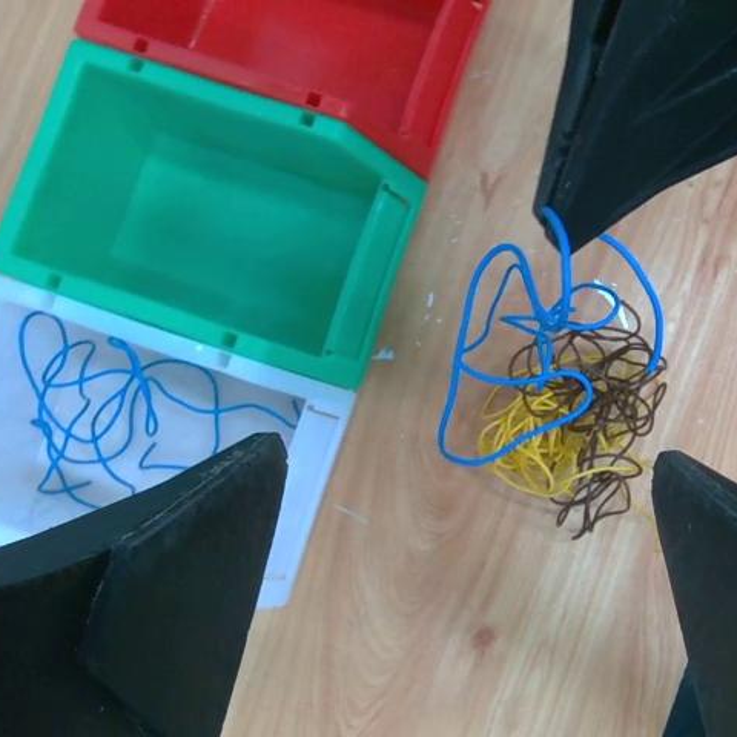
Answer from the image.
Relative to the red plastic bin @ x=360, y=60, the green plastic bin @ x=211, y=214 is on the left in the image.
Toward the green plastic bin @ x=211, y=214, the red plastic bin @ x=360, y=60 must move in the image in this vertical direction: down.
